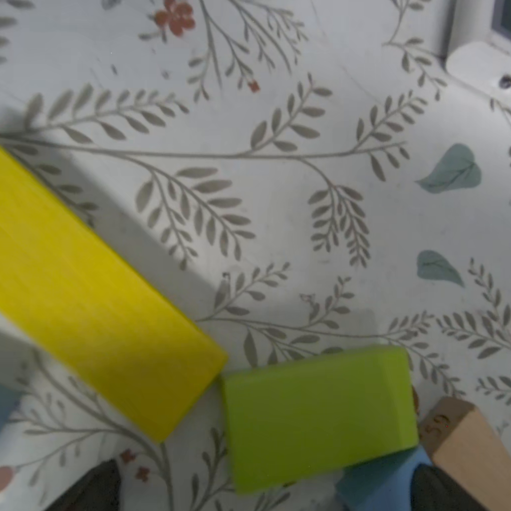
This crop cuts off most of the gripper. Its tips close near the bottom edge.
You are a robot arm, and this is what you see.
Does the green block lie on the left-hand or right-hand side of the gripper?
right
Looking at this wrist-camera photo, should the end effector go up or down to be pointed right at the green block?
up
